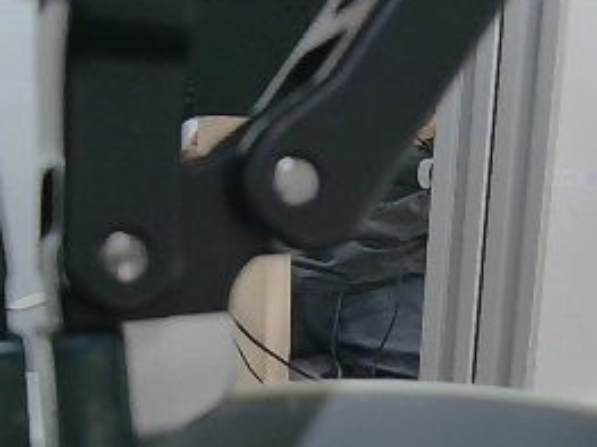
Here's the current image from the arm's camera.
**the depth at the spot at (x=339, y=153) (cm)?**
11.6cm

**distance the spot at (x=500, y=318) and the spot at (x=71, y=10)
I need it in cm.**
49.7cm

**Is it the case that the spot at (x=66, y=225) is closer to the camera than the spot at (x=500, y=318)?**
yes

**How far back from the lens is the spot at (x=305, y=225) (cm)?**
11.5cm

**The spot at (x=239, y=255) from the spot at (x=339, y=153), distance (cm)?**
1.6cm

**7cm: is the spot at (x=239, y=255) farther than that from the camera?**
yes

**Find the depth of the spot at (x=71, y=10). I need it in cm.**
10.4cm

